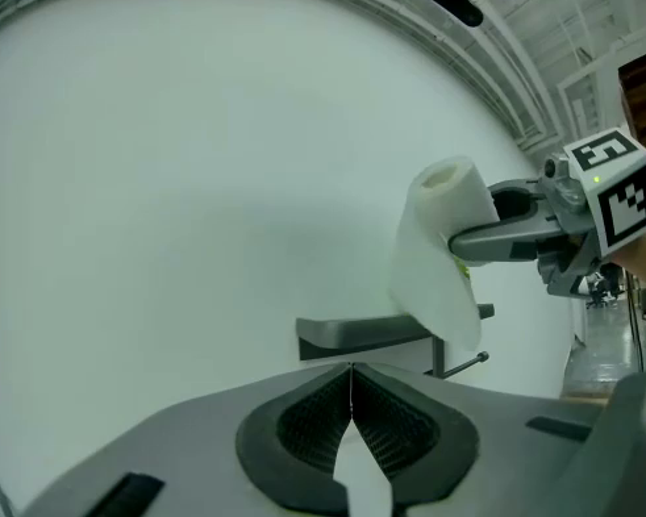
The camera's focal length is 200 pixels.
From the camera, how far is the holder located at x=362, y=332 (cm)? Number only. 14.6
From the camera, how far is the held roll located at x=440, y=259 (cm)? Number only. 16.5
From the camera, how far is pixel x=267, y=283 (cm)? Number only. 22.4
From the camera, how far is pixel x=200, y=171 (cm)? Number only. 22.2
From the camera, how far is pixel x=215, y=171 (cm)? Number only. 22.9
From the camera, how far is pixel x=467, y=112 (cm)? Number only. 71.6
